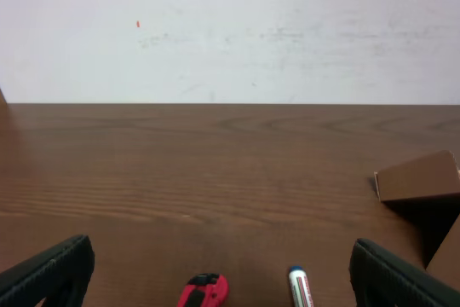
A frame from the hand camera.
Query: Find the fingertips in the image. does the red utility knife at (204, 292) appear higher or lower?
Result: The red utility knife at (204, 292) is lower in the image.
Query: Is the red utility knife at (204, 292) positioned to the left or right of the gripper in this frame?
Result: Pretty sure it's left.
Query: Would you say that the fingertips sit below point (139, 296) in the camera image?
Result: No.
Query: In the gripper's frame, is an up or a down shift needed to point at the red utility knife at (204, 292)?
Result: The gripper should go down.
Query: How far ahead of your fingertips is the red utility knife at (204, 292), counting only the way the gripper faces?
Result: 3.6 in.
